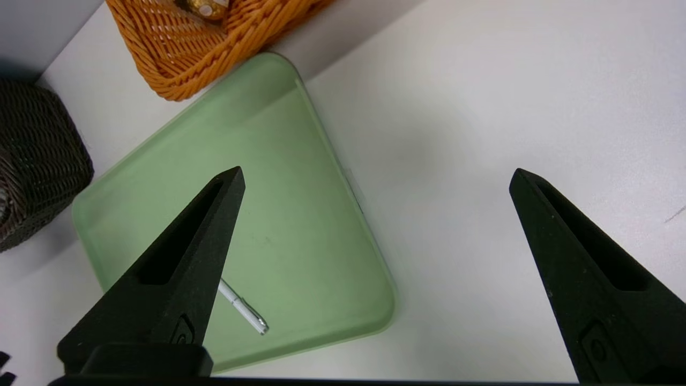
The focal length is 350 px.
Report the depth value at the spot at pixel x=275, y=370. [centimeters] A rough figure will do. around 37 centimeters
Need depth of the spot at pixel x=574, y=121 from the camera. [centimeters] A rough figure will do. around 23 centimeters
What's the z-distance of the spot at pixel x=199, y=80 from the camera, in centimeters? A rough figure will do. around 24 centimeters
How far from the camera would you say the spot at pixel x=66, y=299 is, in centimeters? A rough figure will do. around 51 centimeters
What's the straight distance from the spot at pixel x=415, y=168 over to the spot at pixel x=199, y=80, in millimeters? around 173 millimeters
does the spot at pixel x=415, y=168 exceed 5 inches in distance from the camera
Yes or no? yes
